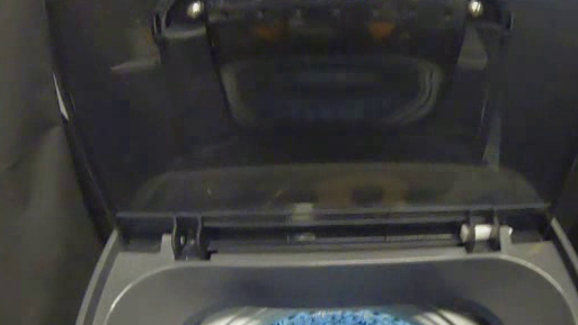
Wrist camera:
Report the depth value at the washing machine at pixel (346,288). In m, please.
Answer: The washing machine at pixel (346,288) sits about 0.266 metres away.
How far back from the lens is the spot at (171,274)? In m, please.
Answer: Around 0.273 metres.
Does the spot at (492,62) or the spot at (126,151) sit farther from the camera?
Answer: The spot at (126,151) is more distant.
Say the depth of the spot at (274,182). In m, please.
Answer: Somewhere near 0.276 metres.
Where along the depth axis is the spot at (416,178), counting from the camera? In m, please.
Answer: The spot at (416,178) sits about 0.260 metres away.
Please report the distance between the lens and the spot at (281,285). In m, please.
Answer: Somewhere near 0.271 metres.
